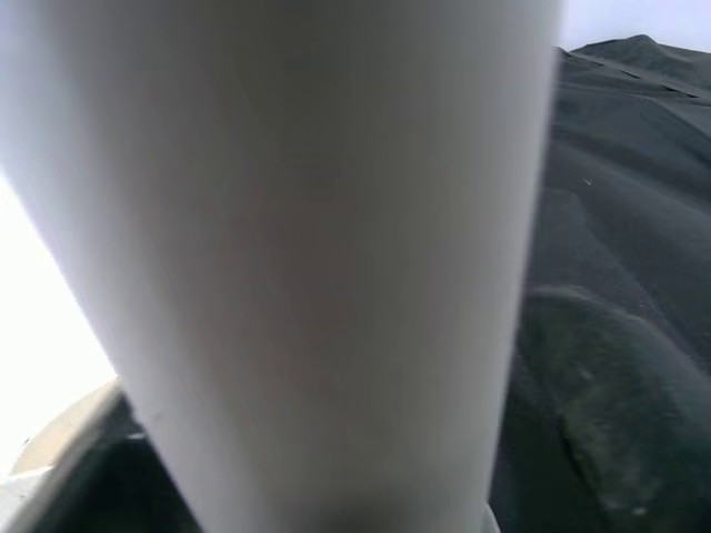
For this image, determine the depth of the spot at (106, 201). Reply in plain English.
Its depth is about 4.4 cm.
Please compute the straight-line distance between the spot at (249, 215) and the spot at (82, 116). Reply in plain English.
About 1.8 cm, straight-line.
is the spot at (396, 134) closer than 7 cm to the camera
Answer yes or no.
Yes.
